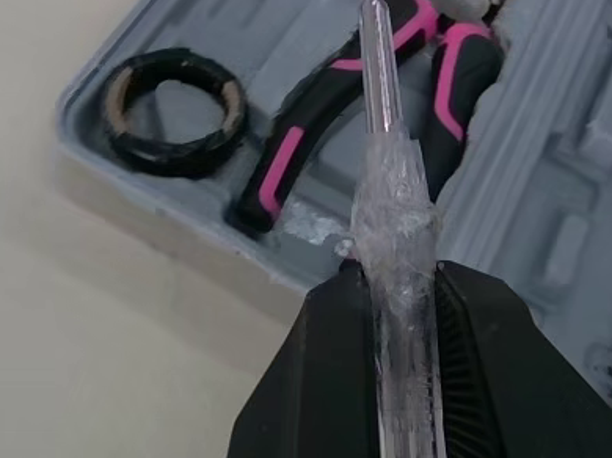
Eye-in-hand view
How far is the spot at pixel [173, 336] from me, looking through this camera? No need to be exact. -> The spot at pixel [173, 336] sits about 19 cm away.
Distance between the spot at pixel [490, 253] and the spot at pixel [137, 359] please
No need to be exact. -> About 11 cm.
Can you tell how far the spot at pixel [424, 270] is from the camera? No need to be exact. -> I'd estimate 9 cm.
